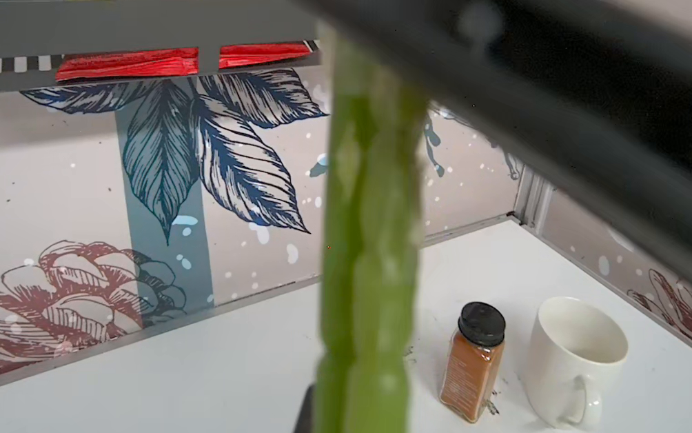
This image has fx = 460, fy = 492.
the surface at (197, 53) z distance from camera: 0.321 metres
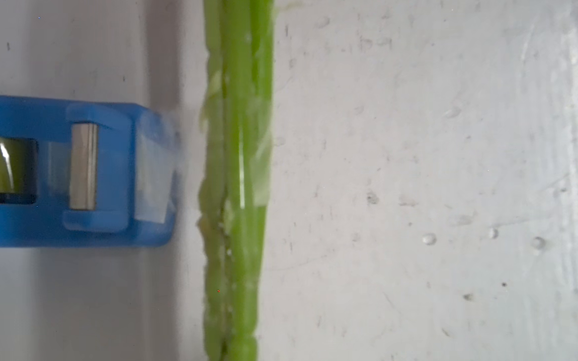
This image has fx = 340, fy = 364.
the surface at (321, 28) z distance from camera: 0.135 metres
